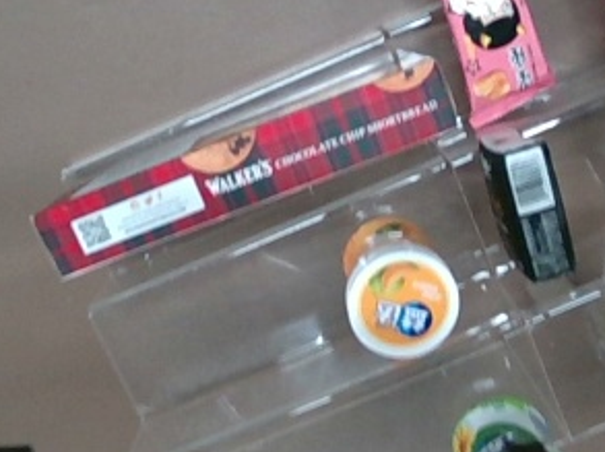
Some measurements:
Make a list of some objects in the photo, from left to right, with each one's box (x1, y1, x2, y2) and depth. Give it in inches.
1. red plaid biscuit box: [33, 54, 458, 277]; 17.2 in
2. black small box: [481, 130, 576, 281]; 16.2 in

